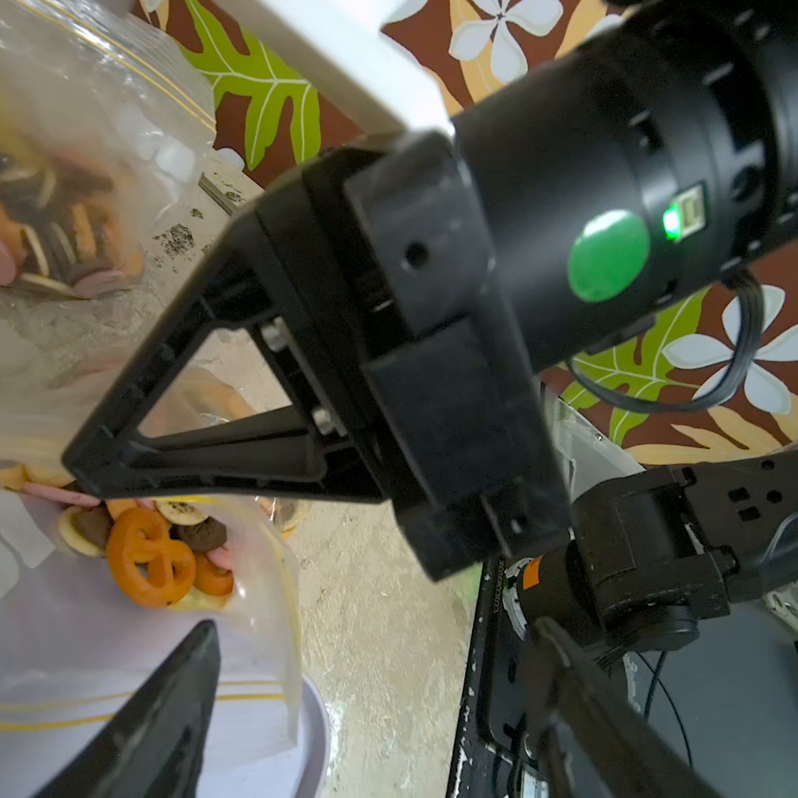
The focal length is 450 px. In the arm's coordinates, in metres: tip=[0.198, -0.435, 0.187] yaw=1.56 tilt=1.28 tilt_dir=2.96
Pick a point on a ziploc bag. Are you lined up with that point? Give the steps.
Ziploc bag: pixel (49, 120)
Spot straight below the gripper: (191, 757)
Error right in the image ≈ -0.168 m
Error up in the image ≈ 0.237 m
Image right, in the arm's axes = (cos(yaw), sin(yaw)) = (cos(1.56), sin(1.56)) = (0.011, 1.000)
Image up, in the arm's axes = (-sin(yaw), cos(yaw)) = (-1.000, 0.011)
Move = error right × image right + error up × image up = -0.168 × (0.011, 1.000) + 0.237 × (-1.000, 0.011) = (-0.239, -0.165) m
Goal = tip + move = (0.198, -0.435) + (-0.239, -0.165) = (-0.041, -0.600) m
Distance to move = √((-0.239)² + (-0.165)²) = 0.290 m
Lined up (within 0.02 m)? 0.290 ≥ 0.02, so no
